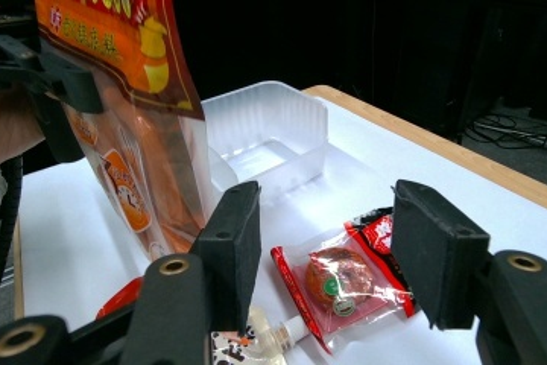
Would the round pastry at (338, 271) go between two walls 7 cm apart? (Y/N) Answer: Y.
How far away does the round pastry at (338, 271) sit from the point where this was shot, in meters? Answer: 0.298 m.
